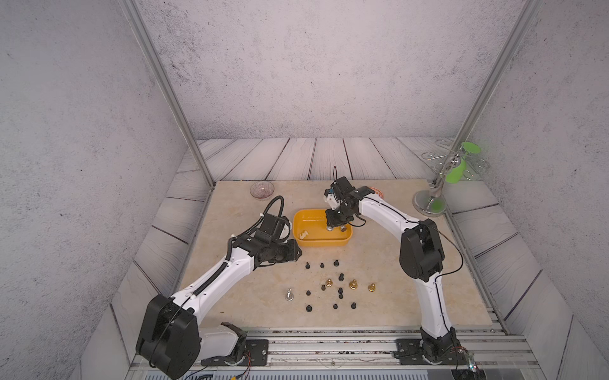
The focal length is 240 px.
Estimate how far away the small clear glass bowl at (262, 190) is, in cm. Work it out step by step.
Actual span ≈ 11.8 cm
Opposite edges: (250, 190), (274, 190)
Span in pixels = 274 − 250 = 24 px
Depth = focal length × actual span / span in pixels = 240 × 11.8 / 24 = 118.0 cm
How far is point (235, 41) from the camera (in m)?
0.796
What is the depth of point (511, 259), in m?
0.819
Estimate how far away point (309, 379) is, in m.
0.708
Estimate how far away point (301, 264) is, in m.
0.942
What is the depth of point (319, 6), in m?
0.728
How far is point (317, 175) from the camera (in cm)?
124.1
